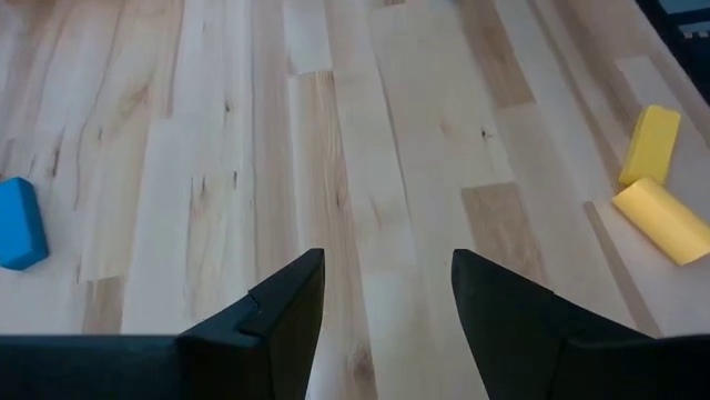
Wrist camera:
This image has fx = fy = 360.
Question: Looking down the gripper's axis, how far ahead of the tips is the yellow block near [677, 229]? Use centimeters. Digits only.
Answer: 12.1

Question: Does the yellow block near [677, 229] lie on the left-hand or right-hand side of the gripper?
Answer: right

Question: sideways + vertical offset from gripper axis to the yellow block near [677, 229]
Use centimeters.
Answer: 20.2 to the right, 4.2 down

